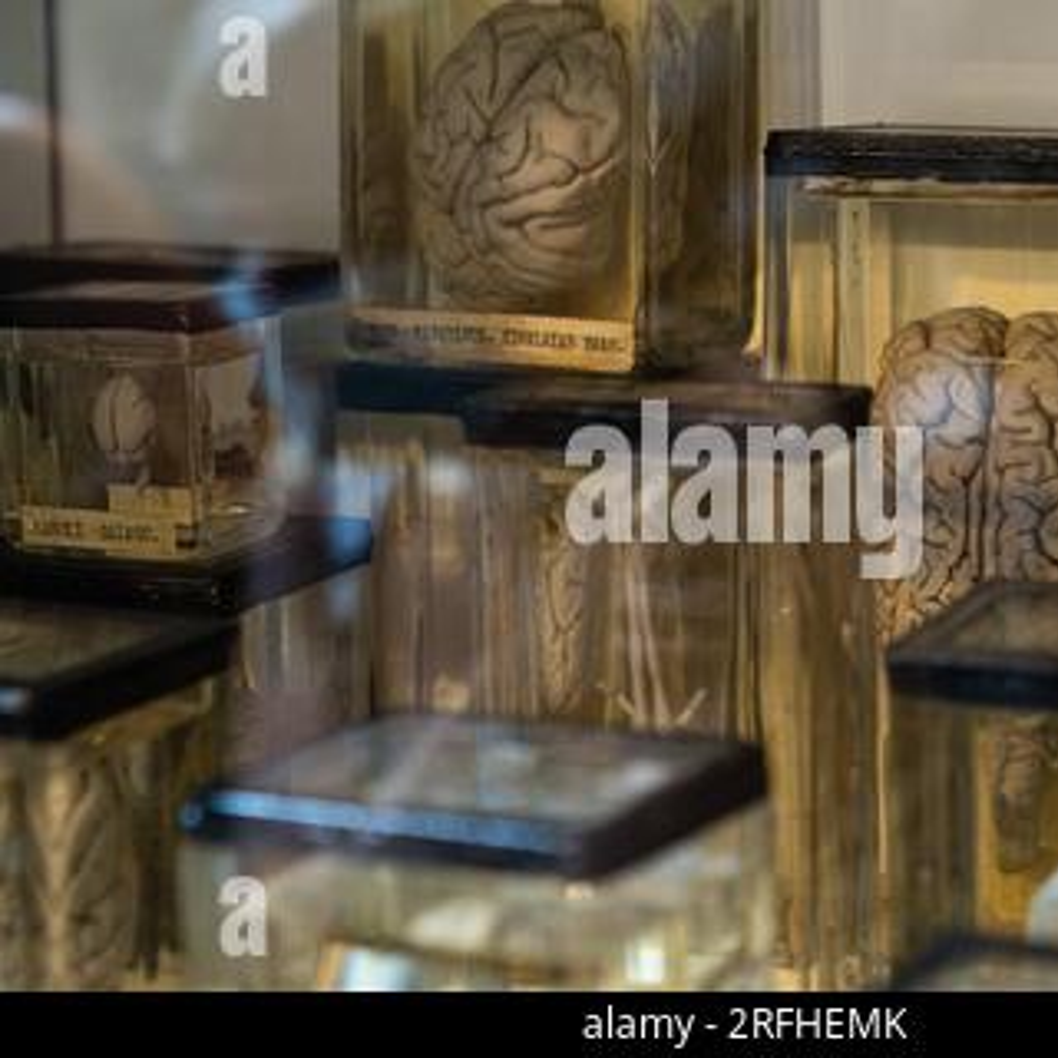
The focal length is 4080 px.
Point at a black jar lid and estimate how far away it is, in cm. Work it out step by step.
Position in the image: (487, 798)
Opposite edges: (183, 818), (758, 791)
Apparent size = √((758 - 183)² + (818 - 791)²) = 576 px
Actual size ≈ 23.3 cm
Depth = focal length · actual size / apparent size = 4080 · 23.3 / 576 = 165.0 cm
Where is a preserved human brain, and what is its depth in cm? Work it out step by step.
Position in the image: (1013, 487)
Opposite edges: (1013, 322), (1019, 864)
Apparent size = √((1019 - 1013)² + (864 - 322)²) = 542 px
Actual size ≈ 24.9 cm
Depth = focal length · actual size / apparent size = 4080 · 24.9 / 542 = 187.4 cm
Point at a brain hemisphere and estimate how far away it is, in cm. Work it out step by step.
Position in the image: (953, 451)
Opposite edges: (930, 616), (950, 312)
Apparent size = √((950 - 930)² + (616 - 312)²) = 305 px
Actual size ≈ 14.0 cm
Depth = focal length · actual size / apparent size = 4080 · 14.0 / 305 = 187.3 cm
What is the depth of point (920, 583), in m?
1.852
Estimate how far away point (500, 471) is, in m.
1.901
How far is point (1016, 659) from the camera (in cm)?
166.6
